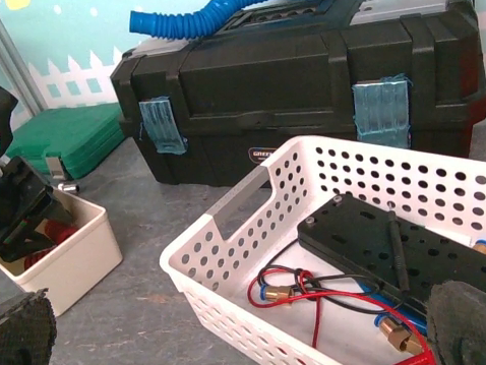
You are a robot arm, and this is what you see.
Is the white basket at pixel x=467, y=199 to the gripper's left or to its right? right
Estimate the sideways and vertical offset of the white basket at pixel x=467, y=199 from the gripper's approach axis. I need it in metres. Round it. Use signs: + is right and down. [0.20, 0.09]
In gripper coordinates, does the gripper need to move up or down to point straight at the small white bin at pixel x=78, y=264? down
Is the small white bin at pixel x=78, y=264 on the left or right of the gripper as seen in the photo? left
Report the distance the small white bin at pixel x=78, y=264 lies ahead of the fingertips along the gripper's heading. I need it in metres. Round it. 0.24
